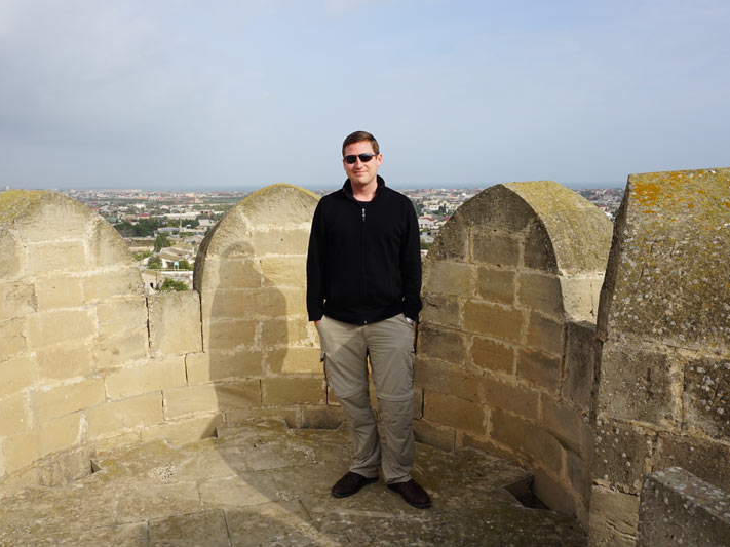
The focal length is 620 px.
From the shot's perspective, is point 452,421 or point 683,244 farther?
point 452,421

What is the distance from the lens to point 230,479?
3.93m

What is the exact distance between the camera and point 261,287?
4.75 m

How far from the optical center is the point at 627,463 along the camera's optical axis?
2.26 metres

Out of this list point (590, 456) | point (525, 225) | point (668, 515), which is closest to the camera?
point (668, 515)

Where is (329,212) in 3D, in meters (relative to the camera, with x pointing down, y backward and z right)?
(-0.35, -3.54, -0.21)

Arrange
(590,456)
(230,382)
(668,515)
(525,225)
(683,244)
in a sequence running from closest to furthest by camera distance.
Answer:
(668,515) < (683,244) < (590,456) < (525,225) < (230,382)

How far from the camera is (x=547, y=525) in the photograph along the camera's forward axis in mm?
3326

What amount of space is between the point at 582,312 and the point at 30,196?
11.5ft

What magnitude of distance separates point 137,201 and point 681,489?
27.2 meters

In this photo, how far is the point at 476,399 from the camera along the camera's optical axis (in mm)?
4328

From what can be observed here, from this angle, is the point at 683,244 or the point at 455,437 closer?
the point at 683,244

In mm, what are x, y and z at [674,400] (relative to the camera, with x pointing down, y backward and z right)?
(443, -2160, 1076)

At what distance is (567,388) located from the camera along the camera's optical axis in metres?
3.61

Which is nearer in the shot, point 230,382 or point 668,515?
point 668,515

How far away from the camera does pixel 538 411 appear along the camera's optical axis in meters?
3.91

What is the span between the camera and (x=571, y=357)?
357 centimetres

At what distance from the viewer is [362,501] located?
11.9 ft

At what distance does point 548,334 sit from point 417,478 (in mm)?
1244

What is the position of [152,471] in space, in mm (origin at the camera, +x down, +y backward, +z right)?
(1307, -4062, -1402)

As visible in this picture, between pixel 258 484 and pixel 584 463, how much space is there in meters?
1.95

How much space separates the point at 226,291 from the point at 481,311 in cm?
189

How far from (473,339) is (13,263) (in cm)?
299
